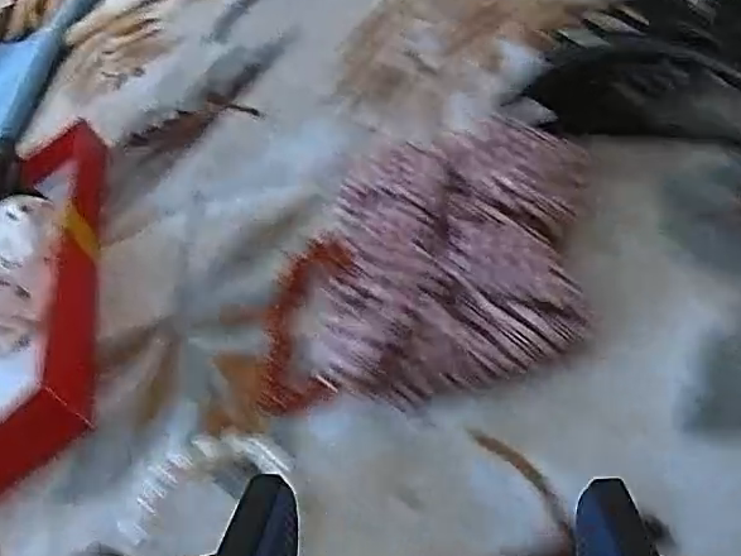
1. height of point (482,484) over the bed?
Its height is 0.000 meters.
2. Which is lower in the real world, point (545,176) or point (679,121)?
It's point (679,121).
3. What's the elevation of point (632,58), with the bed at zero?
Its height is 0.026 meters.
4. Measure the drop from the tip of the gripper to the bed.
I'd estimate 0.047 meters.
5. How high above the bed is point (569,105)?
It's 0.016 meters up.
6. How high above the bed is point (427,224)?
Its height is 0.021 meters.
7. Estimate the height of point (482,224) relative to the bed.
It's 0.019 meters up.
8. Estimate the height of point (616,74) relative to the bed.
Its height is 0.022 meters.
